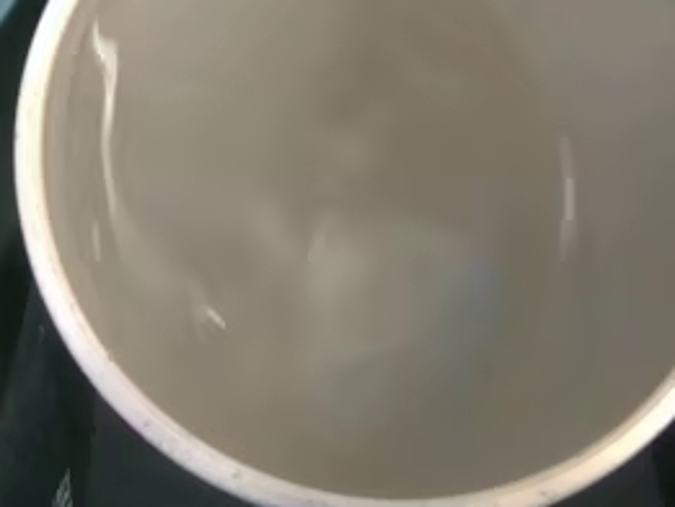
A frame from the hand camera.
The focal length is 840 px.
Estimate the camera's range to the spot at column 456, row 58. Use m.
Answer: I'd say 0.115 meters.
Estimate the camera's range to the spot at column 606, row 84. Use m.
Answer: I'd say 0.101 meters.
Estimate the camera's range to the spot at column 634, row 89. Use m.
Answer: I'd say 0.097 meters.
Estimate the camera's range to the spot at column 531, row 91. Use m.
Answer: I'd say 0.111 meters.
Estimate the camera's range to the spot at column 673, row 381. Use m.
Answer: I'd say 0.077 meters.
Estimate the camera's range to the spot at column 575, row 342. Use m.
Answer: I'd say 0.103 meters.
